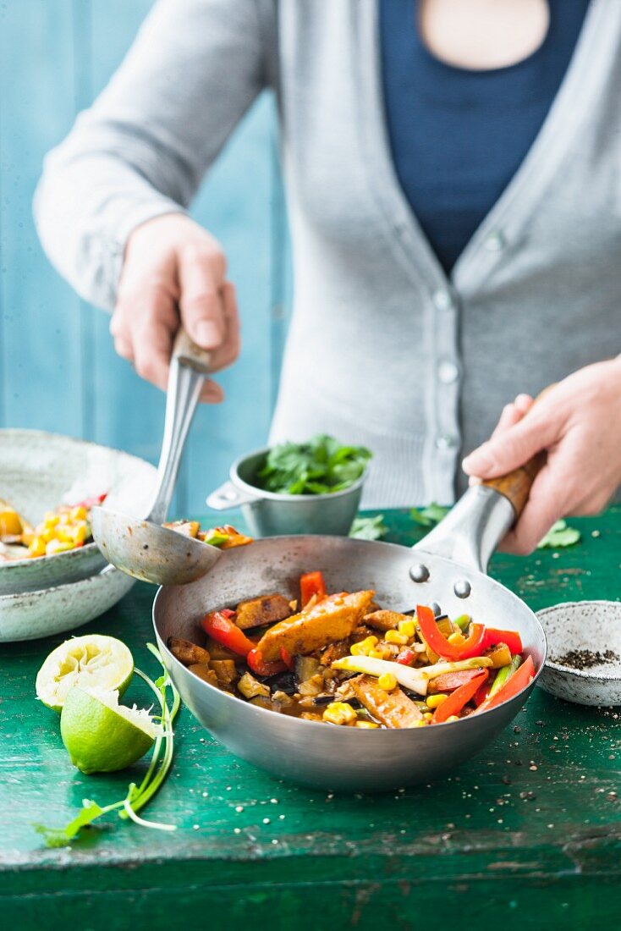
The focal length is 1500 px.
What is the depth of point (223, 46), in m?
1.275
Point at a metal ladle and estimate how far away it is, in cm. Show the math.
Location: (147, 531)
Edges: (145, 580), (184, 331)
Size in pixels = sqrt((184 - 145)^2 + (580 - 331)^2) = 252 px
Physical size: about 14.8 cm
Depth = focal length * physical size / size in pixels = 1500 * 14.8 / 252 = 88.1 cm
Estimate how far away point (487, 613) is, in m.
0.889
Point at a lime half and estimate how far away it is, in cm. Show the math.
Location: (84, 669)
Edges: (35, 685), (130, 652)
Size in pixels = sqrt((130 - 35)^2 + (685 - 652)^2) = 101 px
Physical size: about 5.8 cm
Depth = focal length * physical size / size in pixels = 1500 * 5.8 / 101 = 86.1 cm
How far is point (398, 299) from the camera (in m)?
1.312
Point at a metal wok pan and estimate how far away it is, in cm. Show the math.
Location: (396, 589)
Edges: (195, 715), (524, 500)
Size in pixels = sqrt((524 - 195)^2 + (715 - 500)^2) = 393 px
Physical size: about 23.4 cm
Depth = focal length * physical size / size in pixels = 1500 * 23.4 / 393 = 89.3 cm
